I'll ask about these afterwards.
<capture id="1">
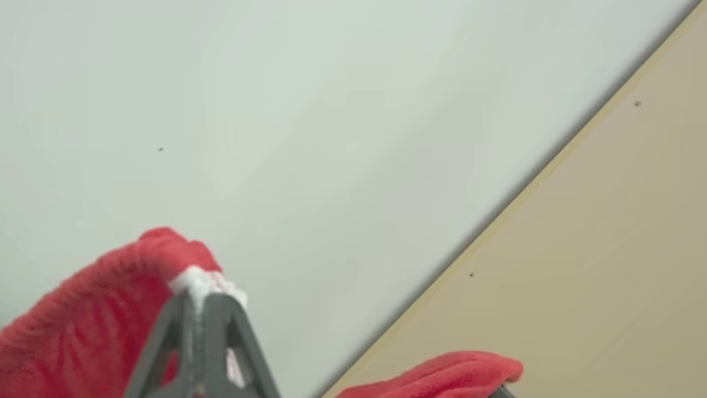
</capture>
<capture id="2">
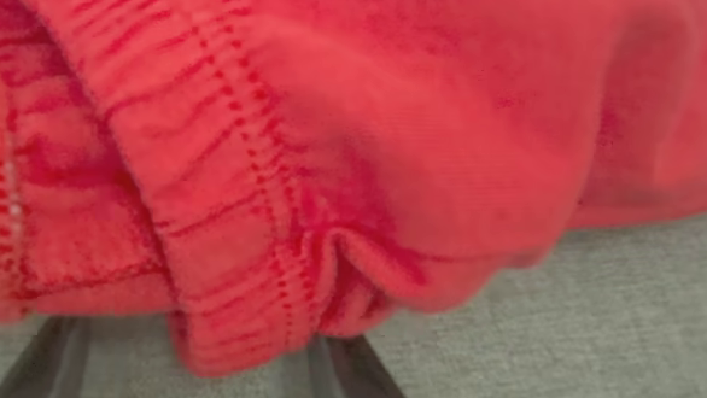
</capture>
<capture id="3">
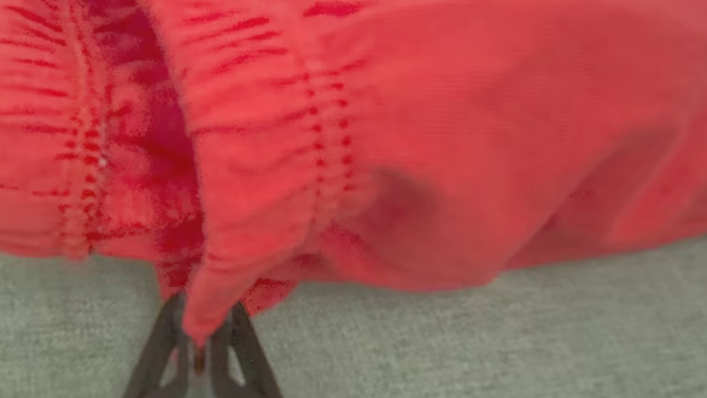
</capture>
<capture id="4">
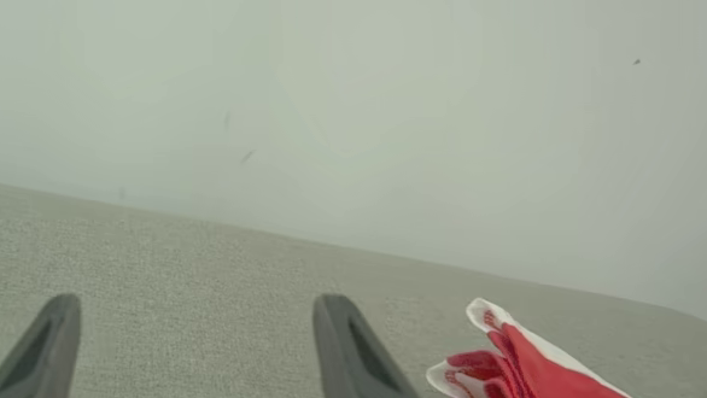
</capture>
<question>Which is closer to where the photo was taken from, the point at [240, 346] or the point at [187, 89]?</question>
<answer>point at [240, 346]</answer>
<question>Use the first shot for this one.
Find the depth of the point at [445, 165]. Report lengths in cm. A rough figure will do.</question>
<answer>116</answer>
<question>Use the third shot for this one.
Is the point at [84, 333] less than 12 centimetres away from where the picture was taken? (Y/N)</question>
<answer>Y</answer>
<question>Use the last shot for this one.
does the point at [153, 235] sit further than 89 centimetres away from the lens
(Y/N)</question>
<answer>N</answer>
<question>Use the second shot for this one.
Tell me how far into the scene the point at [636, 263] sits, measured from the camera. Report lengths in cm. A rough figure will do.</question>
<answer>13</answer>
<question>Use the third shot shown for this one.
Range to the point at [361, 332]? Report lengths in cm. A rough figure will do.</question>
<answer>11</answer>
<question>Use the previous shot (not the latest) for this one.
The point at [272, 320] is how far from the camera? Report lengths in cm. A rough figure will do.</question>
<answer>11</answer>
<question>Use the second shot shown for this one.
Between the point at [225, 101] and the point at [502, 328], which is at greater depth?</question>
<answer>point at [502, 328]</answer>
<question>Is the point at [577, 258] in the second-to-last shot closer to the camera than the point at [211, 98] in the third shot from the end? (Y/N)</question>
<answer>N</answer>
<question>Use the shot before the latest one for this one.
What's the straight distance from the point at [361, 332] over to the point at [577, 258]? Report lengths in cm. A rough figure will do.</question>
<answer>5</answer>
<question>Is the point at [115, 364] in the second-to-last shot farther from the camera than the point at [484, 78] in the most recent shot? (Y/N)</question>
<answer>N</answer>
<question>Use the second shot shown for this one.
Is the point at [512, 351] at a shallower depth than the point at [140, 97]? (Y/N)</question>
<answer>N</answer>
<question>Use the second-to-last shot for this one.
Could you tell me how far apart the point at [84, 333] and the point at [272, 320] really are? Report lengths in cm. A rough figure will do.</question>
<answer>3</answer>
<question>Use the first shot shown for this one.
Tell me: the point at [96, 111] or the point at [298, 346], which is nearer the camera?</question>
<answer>point at [96, 111]</answer>
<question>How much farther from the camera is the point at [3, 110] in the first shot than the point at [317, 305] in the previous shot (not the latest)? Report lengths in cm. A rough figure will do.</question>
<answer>39</answer>
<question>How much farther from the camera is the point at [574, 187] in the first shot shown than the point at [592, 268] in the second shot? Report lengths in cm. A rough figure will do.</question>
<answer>97</answer>
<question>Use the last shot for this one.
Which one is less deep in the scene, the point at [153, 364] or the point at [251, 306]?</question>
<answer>point at [153, 364]</answer>
